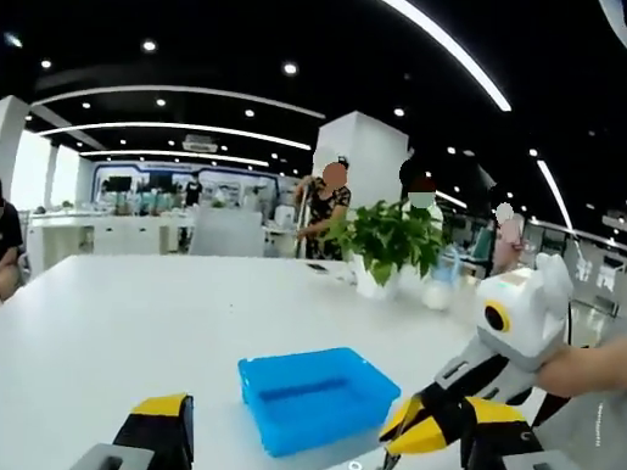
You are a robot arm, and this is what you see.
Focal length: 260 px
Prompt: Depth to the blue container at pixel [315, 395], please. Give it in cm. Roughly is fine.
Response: 30cm.

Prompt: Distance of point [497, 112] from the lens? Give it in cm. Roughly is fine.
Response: 220cm.

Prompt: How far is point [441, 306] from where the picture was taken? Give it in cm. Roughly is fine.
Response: 73cm.

